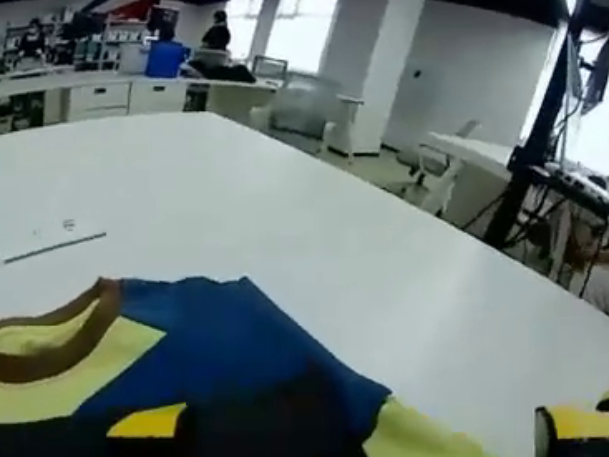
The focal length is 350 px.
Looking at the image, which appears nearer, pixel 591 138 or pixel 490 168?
pixel 490 168

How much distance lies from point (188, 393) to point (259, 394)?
0.04 metres

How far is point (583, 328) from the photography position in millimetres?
310

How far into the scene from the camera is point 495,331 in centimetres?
28.4

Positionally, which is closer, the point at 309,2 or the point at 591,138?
the point at 591,138

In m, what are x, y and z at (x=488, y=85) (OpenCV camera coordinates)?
(2.458, -2.069, 4.114)

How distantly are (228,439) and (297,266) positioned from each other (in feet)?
0.63

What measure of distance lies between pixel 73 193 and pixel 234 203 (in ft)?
0.72

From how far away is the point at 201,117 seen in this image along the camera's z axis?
88.1cm

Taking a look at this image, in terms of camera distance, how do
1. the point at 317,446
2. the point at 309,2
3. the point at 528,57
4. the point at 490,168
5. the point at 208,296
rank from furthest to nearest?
1. the point at 309,2
2. the point at 528,57
3. the point at 490,168
4. the point at 208,296
5. the point at 317,446

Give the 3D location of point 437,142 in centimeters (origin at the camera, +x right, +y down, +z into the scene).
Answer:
(80.7, -55.4, 203.2)

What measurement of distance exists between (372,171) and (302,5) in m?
3.78

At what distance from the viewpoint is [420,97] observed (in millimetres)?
4837

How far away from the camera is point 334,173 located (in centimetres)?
63.0

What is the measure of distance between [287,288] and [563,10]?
5191 millimetres

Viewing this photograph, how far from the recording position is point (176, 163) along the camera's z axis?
1.729 ft

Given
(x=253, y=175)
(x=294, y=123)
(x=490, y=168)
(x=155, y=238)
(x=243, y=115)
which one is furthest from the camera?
(x=243, y=115)

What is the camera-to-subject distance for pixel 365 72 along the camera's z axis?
13.324 ft

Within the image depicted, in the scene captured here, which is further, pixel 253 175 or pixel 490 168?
pixel 490 168

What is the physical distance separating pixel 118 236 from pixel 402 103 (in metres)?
5.39

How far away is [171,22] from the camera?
4349 millimetres

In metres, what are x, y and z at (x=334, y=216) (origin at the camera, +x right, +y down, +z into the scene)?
(0.038, -0.015, 0.451)

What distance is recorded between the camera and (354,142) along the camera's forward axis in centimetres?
444.8
